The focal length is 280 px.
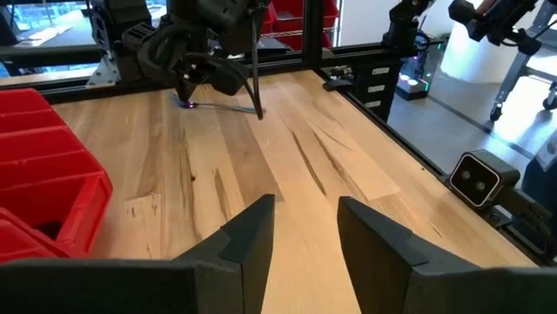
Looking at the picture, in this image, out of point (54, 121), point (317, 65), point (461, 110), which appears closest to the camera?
point (54, 121)

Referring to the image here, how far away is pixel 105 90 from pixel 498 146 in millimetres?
2376

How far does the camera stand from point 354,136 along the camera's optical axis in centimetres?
41.1

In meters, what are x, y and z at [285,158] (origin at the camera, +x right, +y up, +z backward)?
(0.005, 0.003, -0.373)

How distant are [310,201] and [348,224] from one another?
22.2 centimetres

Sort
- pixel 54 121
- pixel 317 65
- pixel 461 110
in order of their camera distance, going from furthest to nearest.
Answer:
1. pixel 461 110
2. pixel 317 65
3. pixel 54 121

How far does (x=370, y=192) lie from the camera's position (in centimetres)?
31.9

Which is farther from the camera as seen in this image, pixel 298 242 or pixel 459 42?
pixel 459 42

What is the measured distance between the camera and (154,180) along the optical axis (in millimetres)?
342

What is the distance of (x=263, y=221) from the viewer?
0.082m

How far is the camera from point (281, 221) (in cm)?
8.2

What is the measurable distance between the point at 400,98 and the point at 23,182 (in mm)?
2822

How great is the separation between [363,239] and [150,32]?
0.455 meters

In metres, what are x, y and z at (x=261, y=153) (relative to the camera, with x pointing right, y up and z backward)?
(-0.027, 0.009, -0.382)

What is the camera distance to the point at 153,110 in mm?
487

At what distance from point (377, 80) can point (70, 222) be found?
25.99 inches

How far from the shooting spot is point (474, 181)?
288mm

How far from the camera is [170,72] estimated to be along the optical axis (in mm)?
356

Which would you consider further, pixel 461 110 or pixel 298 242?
pixel 461 110

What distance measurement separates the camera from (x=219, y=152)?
387 millimetres

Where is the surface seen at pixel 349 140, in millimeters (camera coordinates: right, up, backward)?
(97, 28, -403)

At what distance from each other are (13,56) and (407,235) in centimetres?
119.1

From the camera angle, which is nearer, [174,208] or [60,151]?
[60,151]
